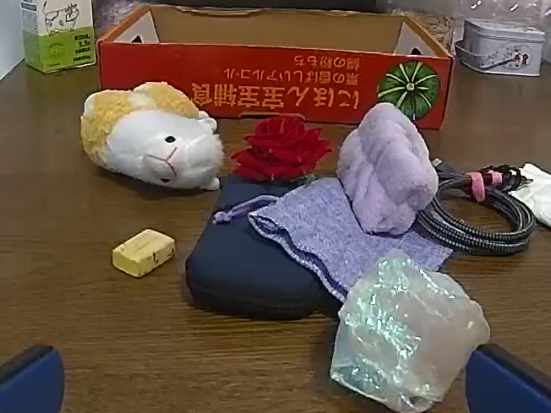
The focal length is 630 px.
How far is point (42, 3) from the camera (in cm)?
68.4
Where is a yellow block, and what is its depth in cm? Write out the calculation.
Position in the image: (144, 252)
Edge pixels: (116, 269), (171, 237)
Apparent size = √((171 - 116)² + (269 - 237)²) = 64 px
True size ≈ 3.6 cm
Depth = focal length · true size / apparent size = 630 · 3.6 / 64 = 35.4 cm
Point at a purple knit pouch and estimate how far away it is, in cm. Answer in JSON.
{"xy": [337, 235], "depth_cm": 33.9}
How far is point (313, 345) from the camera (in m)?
0.298
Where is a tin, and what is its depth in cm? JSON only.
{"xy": [510, 45], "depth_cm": 78.8}
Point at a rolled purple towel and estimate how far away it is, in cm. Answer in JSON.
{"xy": [388, 167], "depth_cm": 36.6}
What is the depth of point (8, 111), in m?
0.595
